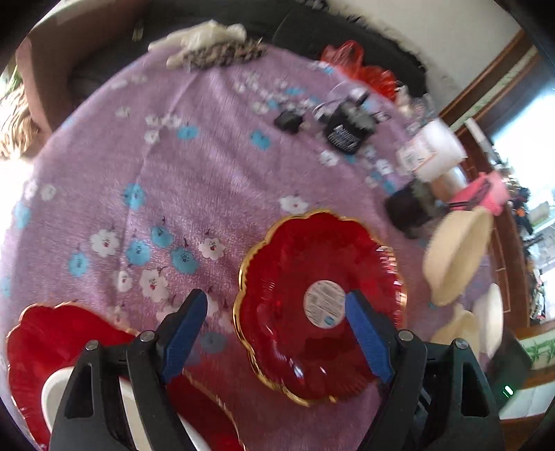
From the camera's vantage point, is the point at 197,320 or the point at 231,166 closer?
the point at 197,320

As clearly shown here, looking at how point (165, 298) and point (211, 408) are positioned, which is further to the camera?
point (165, 298)

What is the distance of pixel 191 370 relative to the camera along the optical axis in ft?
0.42

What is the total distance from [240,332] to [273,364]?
0.04 meters

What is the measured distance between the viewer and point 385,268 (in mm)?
187

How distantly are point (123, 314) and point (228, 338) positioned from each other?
0.09 m

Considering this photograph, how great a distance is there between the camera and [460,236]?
0.16 metres

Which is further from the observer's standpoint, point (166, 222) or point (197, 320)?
point (166, 222)

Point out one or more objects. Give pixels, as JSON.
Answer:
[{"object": "white bowl", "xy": [59, 389]}]

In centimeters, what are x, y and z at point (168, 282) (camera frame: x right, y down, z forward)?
(-8.3, 3.7, 14.5)

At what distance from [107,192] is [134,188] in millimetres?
29

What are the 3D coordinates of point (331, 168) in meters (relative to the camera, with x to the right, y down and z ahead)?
(0.066, -0.080, 0.246)

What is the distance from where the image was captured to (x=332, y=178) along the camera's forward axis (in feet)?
0.79

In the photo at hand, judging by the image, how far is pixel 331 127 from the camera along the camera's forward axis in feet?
0.82

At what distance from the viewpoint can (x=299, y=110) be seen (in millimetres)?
275

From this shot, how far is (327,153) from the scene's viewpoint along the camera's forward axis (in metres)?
0.26

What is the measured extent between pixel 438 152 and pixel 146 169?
1.275ft

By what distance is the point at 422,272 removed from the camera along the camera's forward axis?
239 mm
